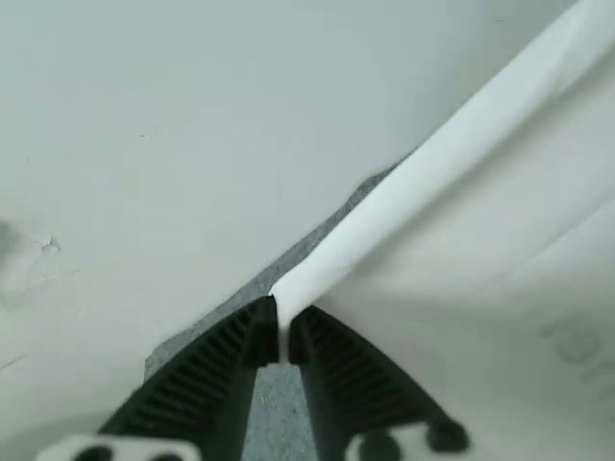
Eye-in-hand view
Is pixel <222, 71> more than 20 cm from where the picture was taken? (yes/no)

Yes

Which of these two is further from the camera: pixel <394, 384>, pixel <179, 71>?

Pixel <179, 71>

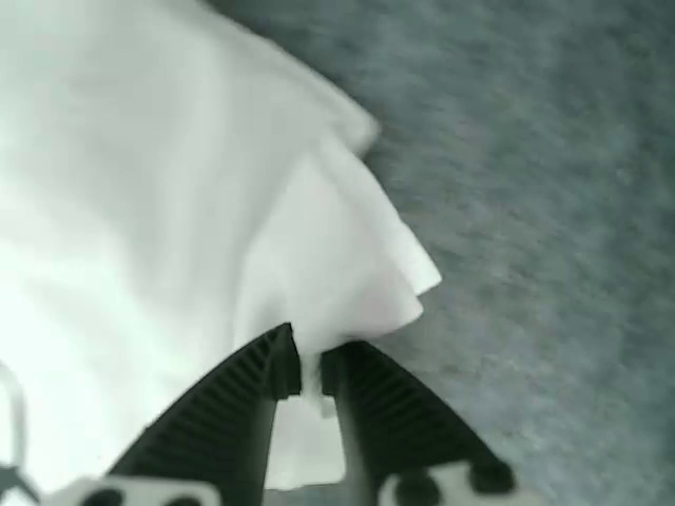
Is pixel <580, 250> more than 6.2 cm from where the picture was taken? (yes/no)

Yes

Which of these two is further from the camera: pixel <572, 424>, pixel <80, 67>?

Pixel <572, 424>

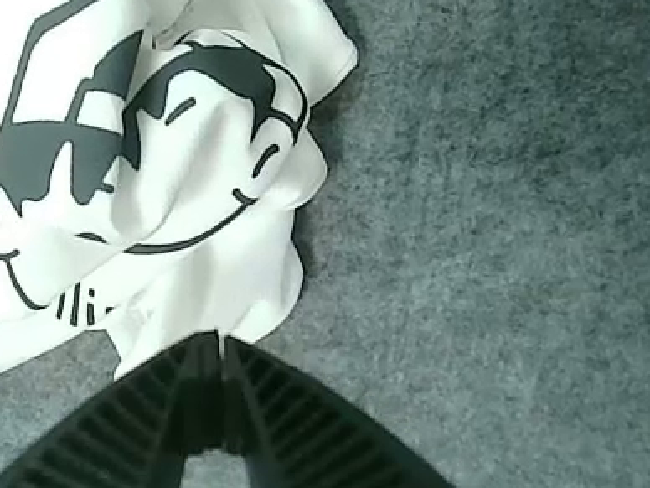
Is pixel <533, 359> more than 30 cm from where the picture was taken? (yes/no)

No

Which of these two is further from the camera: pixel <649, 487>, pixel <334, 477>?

Pixel <649, 487>

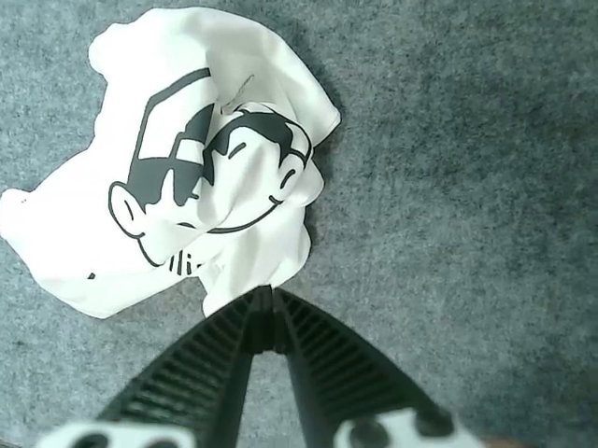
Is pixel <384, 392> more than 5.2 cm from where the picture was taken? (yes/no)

Yes

